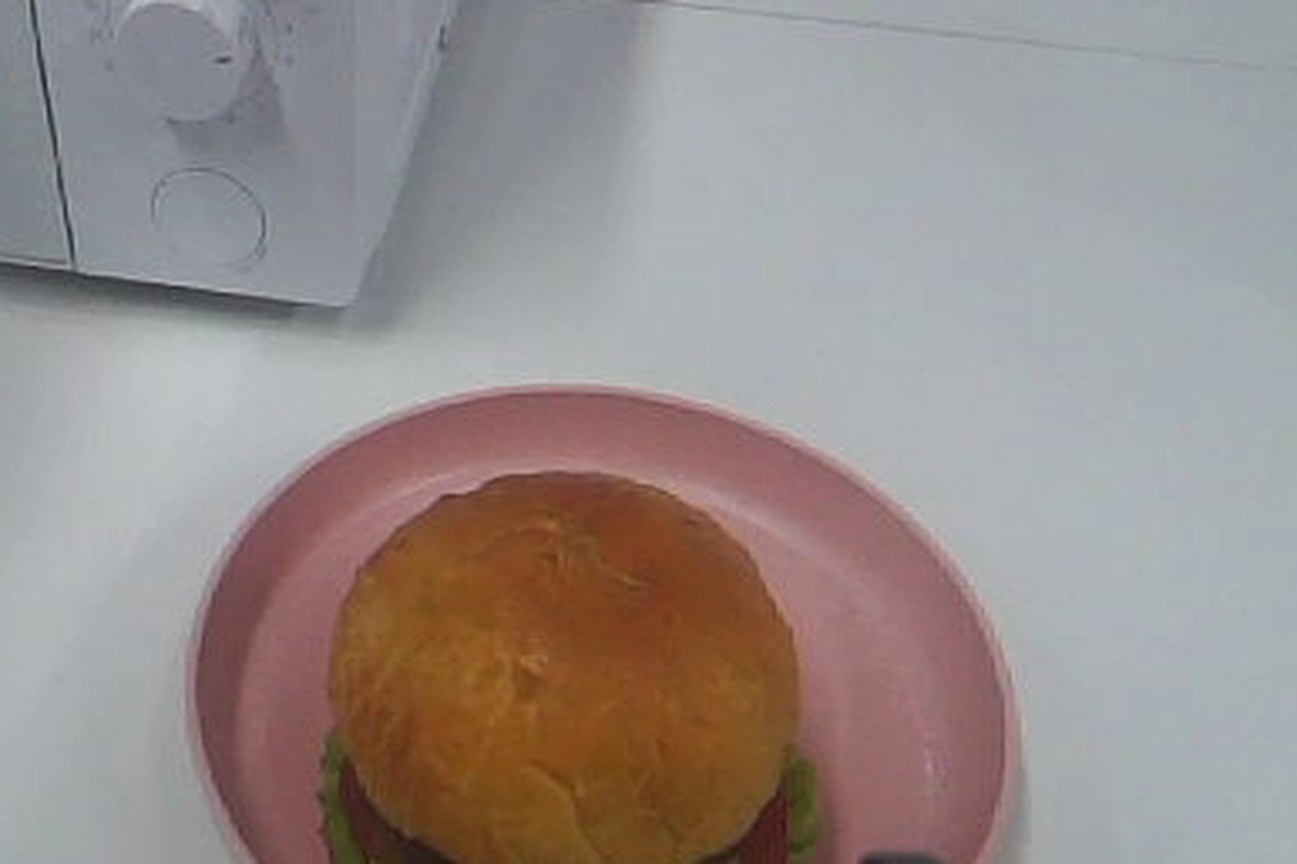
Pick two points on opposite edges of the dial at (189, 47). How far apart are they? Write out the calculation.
True size ≈ 3.7 cm
Edge pixels: (122, 14), (249, 77)
Size in pixels = √((249 - 122)² + (77 - 14)²) = 142 px
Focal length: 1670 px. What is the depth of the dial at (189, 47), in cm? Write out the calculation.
Depth = focal length · true size / size in pixels = 1670 · 3.7 / 142 = 43.5 cm
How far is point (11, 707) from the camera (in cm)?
44.2
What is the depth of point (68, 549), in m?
0.481
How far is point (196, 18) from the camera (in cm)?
44.7
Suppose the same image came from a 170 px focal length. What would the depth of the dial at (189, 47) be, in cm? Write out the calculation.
Depth = focal length · true size / size in pixels = 170 · 3.7 / 142 = 4.4 cm
